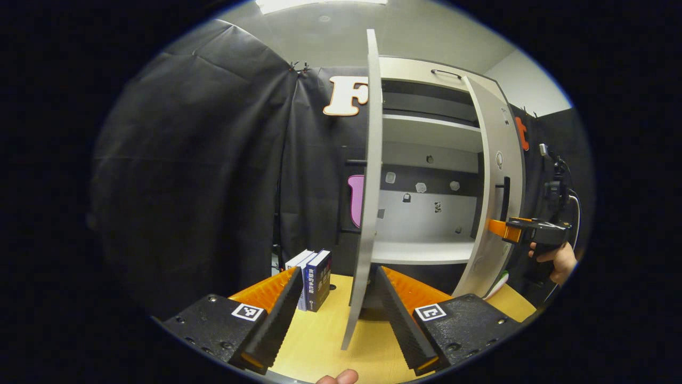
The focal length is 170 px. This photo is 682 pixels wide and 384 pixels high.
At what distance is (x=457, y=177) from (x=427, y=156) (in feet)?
0.587

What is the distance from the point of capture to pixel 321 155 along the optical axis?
31.06 inches

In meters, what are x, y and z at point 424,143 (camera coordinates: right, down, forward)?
(0.360, -0.243, 0.626)

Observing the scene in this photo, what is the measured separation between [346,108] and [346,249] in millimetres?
802

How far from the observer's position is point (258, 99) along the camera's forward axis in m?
0.535

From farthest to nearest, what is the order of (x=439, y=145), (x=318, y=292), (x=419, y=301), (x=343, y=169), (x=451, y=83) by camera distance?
(x=343, y=169)
(x=439, y=145)
(x=318, y=292)
(x=451, y=83)
(x=419, y=301)

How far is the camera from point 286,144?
0.758 metres

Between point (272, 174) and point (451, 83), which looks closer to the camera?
point (451, 83)

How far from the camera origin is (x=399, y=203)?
67.8 cm

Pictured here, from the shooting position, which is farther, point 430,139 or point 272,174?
point 272,174

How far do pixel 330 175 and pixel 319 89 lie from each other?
55.1 centimetres

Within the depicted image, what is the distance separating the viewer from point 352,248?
81.0 centimetres

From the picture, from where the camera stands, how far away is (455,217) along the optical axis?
0.625m

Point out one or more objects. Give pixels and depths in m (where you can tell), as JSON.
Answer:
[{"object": "cabinet", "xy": [426, 160], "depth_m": 0.647}, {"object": "counter", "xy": [319, 341]}]

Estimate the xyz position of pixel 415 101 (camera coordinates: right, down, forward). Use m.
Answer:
(0.301, -0.419, 0.529)

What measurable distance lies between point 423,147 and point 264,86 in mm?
759

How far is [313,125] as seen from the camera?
0.782m

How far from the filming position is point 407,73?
37.5 cm
